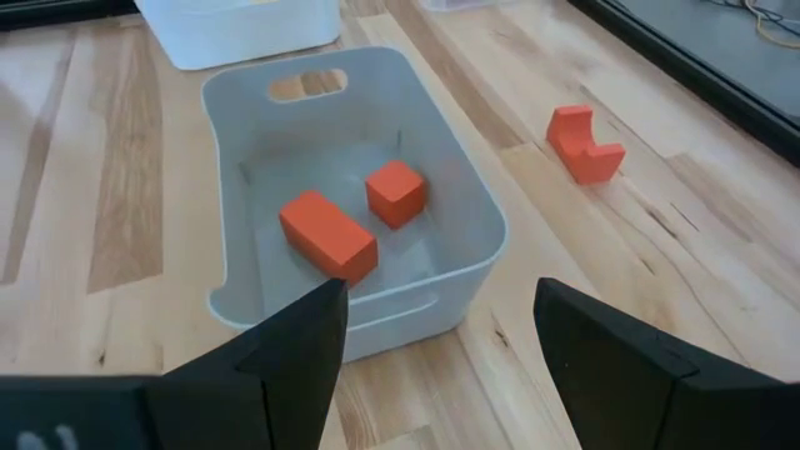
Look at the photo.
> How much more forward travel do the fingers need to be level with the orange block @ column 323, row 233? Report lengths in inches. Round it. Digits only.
5
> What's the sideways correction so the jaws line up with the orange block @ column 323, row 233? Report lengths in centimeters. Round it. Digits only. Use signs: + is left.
6
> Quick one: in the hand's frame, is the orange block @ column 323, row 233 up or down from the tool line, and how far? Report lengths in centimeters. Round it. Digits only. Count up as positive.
-3
